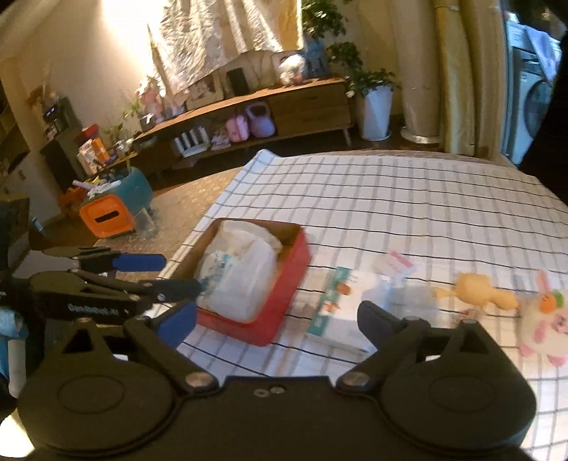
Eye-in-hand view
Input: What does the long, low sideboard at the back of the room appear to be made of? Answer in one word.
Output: Wood
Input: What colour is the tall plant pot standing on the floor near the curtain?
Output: The tall plant pot is white.
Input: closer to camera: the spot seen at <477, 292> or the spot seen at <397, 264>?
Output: spot seen at <477, 292>
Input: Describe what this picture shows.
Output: A black robotic gripper is held over a table with a white grid-patterned cover, on which there are an open box holding a plastic bag, some packets and soft toys, with a sideboard, a potted plant and curtains in the background.
